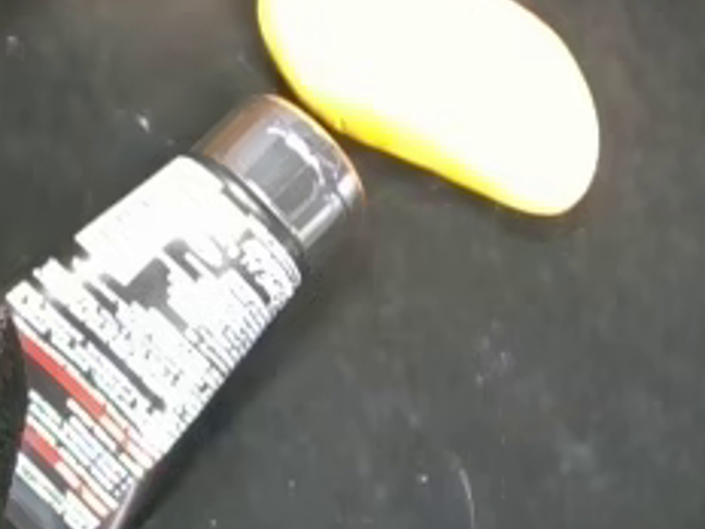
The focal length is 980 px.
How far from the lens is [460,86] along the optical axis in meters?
0.30

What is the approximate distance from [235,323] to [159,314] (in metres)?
0.02

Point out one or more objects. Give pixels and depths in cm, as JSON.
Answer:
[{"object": "black-and-white tube", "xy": [162, 302], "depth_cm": 25.1}]

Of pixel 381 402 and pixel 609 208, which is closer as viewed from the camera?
pixel 381 402

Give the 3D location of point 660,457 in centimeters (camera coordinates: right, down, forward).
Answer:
(10.2, 6.5, 32.6)

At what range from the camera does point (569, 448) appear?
314 mm

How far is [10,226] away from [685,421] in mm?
227

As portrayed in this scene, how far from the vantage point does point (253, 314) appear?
25.8cm

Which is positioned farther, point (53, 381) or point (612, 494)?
point (612, 494)

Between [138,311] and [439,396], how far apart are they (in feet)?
0.33

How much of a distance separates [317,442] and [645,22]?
0.741 feet

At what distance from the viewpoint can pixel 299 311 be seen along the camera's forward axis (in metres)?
0.30

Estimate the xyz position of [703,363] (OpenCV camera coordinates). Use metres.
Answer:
(0.123, 0.035, 0.348)

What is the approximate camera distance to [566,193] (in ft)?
1.04

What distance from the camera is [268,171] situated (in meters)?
0.26

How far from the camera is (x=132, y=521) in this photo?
0.25m

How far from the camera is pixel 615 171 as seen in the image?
36.6cm

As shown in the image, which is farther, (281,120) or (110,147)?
(110,147)
